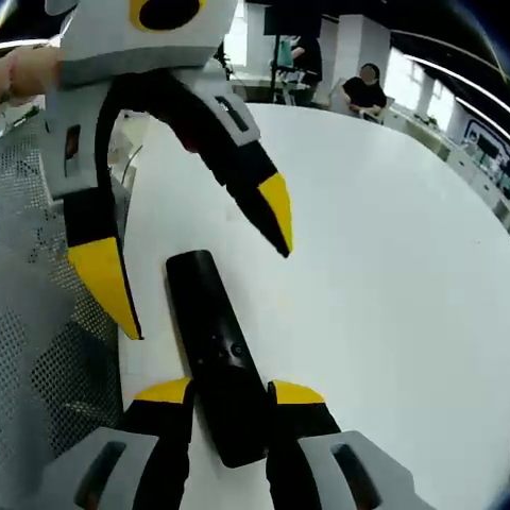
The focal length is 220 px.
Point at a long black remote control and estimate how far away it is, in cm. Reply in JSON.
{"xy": [230, 388], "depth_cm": 10.7}
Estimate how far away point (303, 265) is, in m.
0.182
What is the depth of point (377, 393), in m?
0.115
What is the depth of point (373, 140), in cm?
44.6
